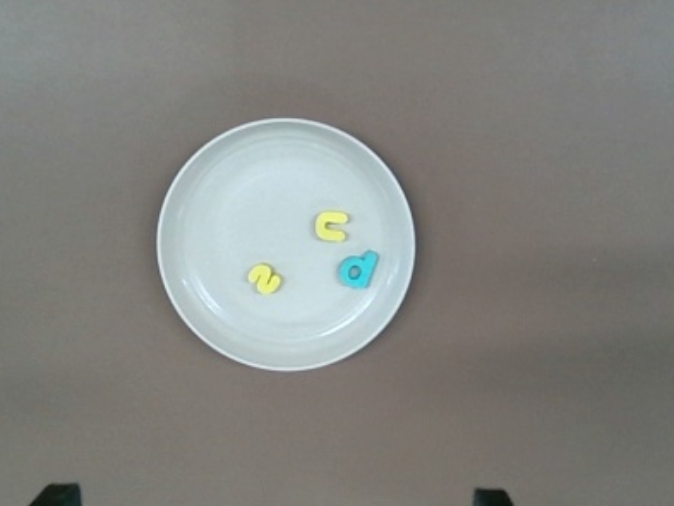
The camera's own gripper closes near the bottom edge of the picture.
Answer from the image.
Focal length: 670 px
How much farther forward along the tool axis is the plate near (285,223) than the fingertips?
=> The plate near (285,223) is 37.2 centimeters ahead.
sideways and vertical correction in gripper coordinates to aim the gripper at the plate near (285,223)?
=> It's 1.8 centimeters left and 4.7 centimeters up.
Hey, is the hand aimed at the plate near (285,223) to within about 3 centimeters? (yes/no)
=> no
